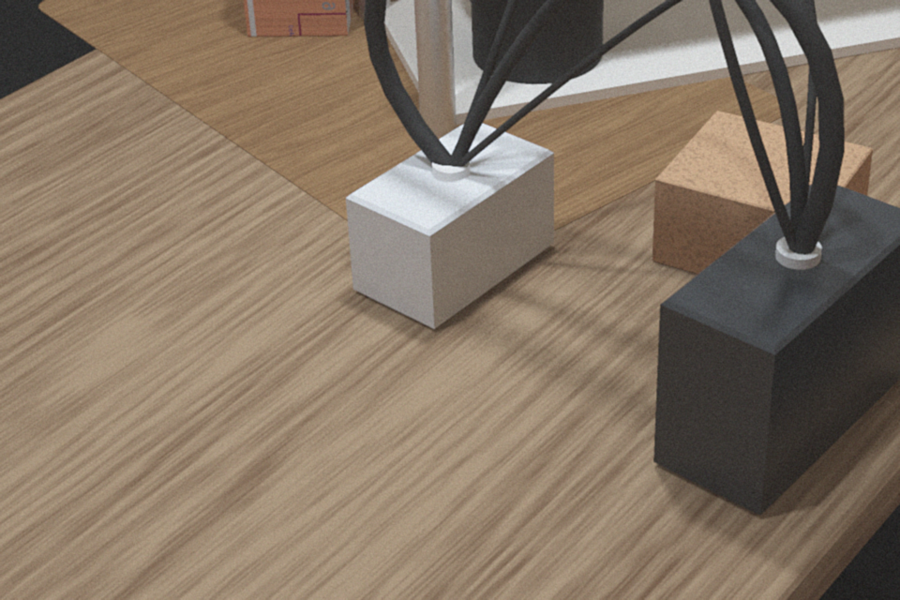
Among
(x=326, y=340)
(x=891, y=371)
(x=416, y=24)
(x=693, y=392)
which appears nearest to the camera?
(x=693, y=392)

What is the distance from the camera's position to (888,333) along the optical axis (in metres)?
0.789

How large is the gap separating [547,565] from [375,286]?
0.203 meters

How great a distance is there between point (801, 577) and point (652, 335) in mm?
171

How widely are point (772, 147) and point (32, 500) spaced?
1.320ft

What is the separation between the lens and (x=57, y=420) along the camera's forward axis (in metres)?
0.825

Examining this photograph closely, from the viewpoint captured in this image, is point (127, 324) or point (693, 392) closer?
point (693, 392)

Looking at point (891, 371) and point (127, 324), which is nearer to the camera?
point (891, 371)

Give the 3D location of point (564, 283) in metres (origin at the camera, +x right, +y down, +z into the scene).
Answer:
(0.058, -0.008, 0.898)

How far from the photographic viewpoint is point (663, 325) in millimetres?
737

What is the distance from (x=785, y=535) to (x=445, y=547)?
0.467 feet

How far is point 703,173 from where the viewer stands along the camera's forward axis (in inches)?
34.78

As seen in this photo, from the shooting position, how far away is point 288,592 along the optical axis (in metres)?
0.729

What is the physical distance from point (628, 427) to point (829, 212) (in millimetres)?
142

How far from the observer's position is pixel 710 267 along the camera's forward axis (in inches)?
29.46

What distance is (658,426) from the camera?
0.768 metres

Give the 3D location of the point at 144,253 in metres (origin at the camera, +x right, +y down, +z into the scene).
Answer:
(-0.160, -0.024, 0.934)

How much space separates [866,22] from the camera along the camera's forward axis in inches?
43.27

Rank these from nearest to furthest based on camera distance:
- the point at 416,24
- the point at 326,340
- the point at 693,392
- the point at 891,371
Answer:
the point at 693,392 → the point at 891,371 → the point at 326,340 → the point at 416,24

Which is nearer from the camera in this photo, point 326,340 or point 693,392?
point 693,392

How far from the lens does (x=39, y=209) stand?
973mm

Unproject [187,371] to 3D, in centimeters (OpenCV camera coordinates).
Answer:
(-12.6, 3.4, 85.1)

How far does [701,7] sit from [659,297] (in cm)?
30.5
